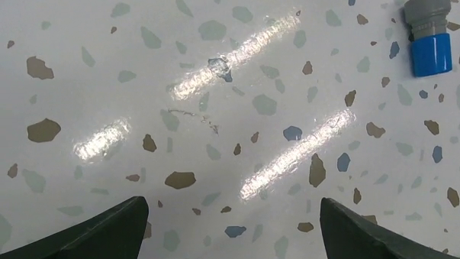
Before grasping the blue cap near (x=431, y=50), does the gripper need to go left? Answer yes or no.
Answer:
No
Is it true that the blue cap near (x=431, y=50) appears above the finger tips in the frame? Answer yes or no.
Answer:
Yes.
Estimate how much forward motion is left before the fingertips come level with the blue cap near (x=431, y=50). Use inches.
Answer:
About 5.6 inches, forward only.
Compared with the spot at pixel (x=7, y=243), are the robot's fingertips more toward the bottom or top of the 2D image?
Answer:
The robot's fingertips are nearer the top of the 2D image than the spot at pixel (x=7, y=243).
